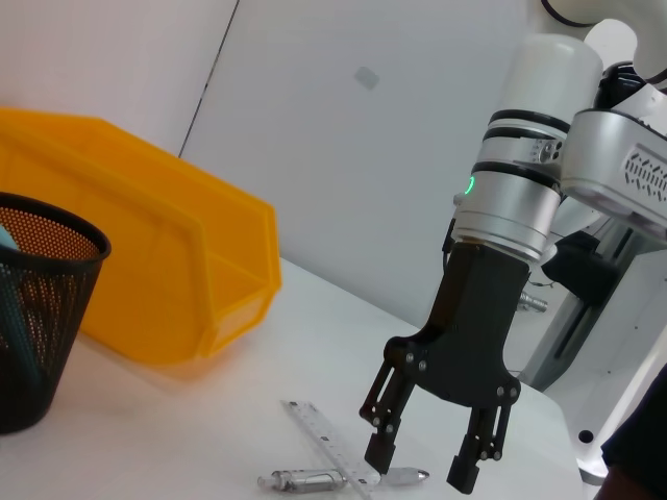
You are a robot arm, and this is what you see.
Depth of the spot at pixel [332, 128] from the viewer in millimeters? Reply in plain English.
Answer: The z-distance from the camera to the spot at pixel [332, 128] is 848 mm.
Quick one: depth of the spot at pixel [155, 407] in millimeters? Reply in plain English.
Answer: From the viewpoint of this photo, the spot at pixel [155, 407] is 420 mm away.
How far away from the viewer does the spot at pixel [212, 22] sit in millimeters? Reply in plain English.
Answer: In camera coordinates, the spot at pixel [212, 22] has a depth of 807 mm.
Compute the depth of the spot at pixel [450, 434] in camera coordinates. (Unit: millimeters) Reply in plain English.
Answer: From where the picture was taken, the spot at pixel [450, 434] is about 580 mm away.
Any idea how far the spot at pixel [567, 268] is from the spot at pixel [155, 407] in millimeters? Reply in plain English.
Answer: The distance separating the spot at pixel [567, 268] and the spot at pixel [155, 407] is roughly 1925 mm.
